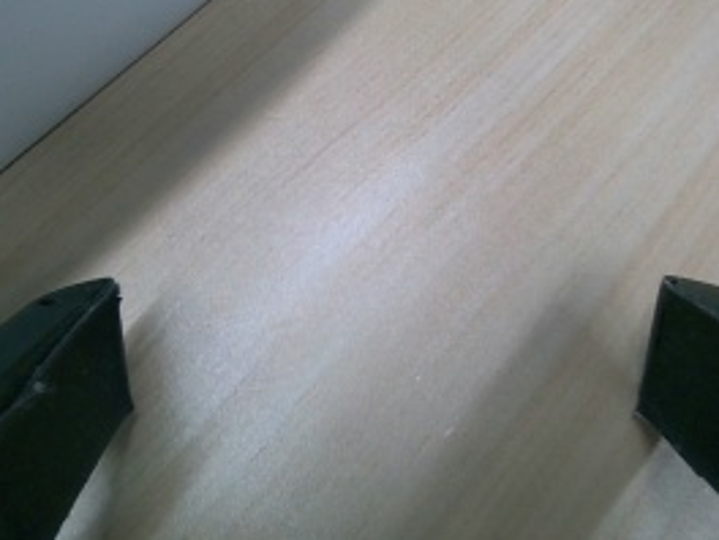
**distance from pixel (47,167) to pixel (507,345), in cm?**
Around 9.2 cm

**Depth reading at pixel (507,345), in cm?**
Around 10.4 cm

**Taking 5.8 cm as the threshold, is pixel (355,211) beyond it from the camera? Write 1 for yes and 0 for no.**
1

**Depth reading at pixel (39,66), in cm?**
Around 10.4 cm

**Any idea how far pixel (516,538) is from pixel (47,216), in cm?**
Around 9.9 cm

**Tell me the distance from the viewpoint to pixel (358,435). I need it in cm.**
Around 9.7 cm

